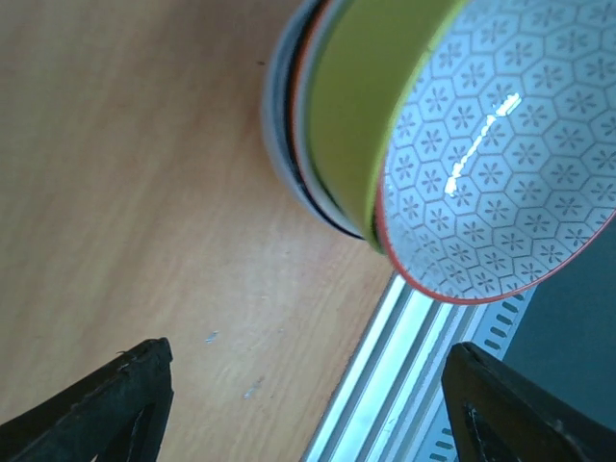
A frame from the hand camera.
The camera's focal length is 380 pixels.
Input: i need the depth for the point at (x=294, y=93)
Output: Looks like 5.1 in.
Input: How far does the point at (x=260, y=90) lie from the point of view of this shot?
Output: 8.3 in or so.
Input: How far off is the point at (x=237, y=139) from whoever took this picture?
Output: Somewhere near 8.3 in.
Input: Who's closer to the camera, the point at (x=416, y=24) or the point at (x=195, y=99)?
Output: the point at (x=416, y=24)
